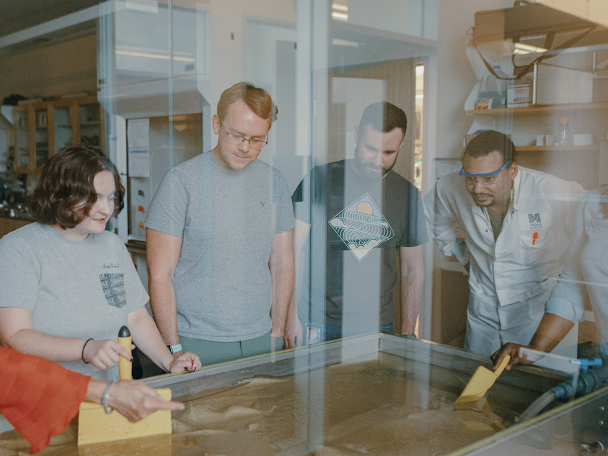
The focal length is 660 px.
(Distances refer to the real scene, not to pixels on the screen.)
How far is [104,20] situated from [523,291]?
3.26 meters

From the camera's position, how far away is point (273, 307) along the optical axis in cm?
221

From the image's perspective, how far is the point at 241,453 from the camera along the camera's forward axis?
113cm

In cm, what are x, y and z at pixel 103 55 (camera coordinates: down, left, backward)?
(-122, 142, -458)

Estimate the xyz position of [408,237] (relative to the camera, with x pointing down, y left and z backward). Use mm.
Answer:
(34, -376, -2461)

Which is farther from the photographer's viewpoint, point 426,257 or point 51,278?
point 426,257

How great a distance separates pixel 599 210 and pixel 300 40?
1.62 m

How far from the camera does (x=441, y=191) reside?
282 cm

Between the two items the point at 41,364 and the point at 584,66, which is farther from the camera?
the point at 584,66

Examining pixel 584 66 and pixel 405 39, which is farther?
pixel 405 39

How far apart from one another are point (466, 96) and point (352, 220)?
3.45ft

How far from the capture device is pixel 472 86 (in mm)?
3248

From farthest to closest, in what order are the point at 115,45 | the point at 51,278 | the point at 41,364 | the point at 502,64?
the point at 115,45 > the point at 502,64 > the point at 51,278 > the point at 41,364

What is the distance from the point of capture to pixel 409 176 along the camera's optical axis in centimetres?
288

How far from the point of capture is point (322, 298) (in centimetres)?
268

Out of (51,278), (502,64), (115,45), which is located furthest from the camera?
(115,45)

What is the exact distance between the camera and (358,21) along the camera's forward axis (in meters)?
3.37

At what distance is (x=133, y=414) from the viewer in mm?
1132

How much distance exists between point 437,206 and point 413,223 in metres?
0.33

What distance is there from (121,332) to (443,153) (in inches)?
94.4

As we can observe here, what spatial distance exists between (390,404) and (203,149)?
2.31 metres

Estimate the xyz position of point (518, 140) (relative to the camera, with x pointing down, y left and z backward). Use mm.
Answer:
(-390, -949, -3059)

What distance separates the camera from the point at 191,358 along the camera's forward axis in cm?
153
